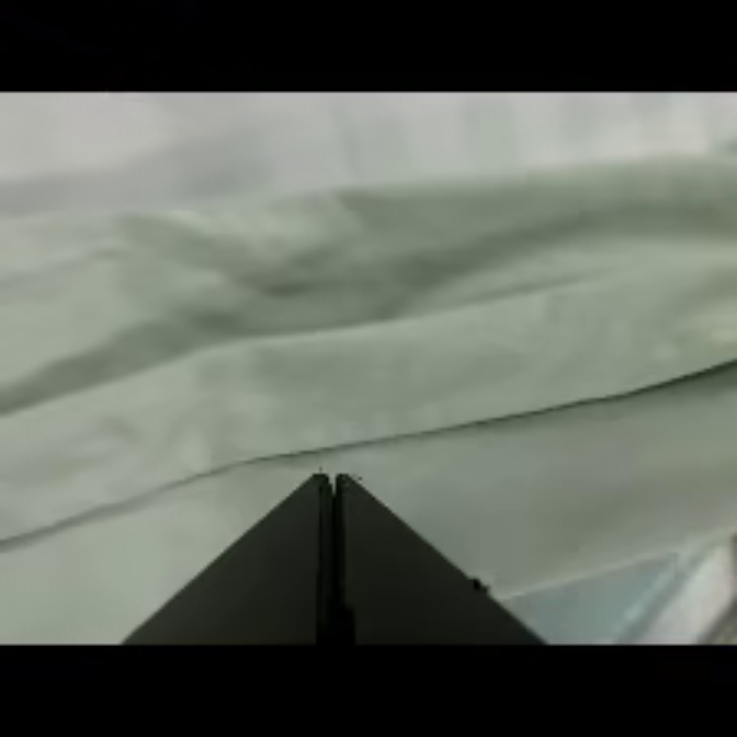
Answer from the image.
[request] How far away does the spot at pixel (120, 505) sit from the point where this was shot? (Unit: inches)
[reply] Somewhere near 10.8 inches.
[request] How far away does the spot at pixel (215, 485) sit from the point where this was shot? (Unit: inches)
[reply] Somewhere near 11.7 inches.
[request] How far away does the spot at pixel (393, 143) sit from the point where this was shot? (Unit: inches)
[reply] Somewhere near 14.2 inches.
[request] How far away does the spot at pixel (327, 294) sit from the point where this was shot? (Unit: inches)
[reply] Somewhere near 13.2 inches.
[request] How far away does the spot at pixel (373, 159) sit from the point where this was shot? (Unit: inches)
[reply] Somewhere near 13.9 inches.
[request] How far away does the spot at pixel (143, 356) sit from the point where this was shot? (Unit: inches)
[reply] Somewhere near 11.1 inches.
